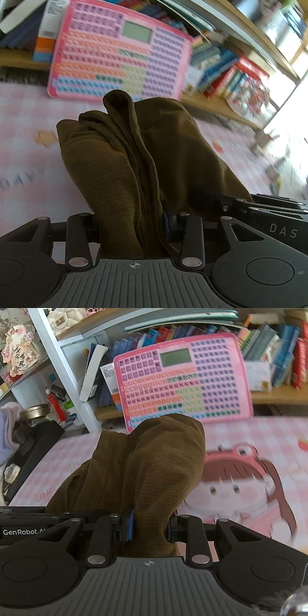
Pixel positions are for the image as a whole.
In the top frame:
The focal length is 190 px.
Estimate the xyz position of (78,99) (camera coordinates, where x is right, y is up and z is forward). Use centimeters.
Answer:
(-14.4, 10.7, 34.3)

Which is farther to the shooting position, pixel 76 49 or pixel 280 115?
pixel 280 115

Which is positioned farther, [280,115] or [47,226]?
[280,115]

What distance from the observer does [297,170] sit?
52.2cm

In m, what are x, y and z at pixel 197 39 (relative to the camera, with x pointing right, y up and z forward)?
(0.123, 0.308, 0.450)

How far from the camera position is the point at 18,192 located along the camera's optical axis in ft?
0.592

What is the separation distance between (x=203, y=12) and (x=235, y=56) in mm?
170

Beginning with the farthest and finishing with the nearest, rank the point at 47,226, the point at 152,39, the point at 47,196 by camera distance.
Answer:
the point at 152,39, the point at 47,196, the point at 47,226

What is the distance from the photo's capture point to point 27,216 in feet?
0.556

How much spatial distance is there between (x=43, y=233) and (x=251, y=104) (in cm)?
74.0

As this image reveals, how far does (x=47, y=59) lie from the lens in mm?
316

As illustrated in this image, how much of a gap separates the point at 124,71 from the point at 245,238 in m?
0.374

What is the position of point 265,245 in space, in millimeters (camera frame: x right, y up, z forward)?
(47, -37, 64)

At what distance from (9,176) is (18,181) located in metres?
0.015

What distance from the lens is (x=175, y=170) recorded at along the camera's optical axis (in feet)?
0.551

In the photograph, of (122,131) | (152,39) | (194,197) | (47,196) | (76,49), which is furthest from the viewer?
(152,39)

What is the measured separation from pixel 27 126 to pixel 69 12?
22.4 cm

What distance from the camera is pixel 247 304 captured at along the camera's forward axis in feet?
0.121

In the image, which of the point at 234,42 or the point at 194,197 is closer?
the point at 194,197

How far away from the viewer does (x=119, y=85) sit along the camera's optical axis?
37.8cm

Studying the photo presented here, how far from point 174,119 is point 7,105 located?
0.926 feet

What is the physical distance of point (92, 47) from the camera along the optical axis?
1.033ft

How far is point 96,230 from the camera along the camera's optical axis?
9.5 centimetres
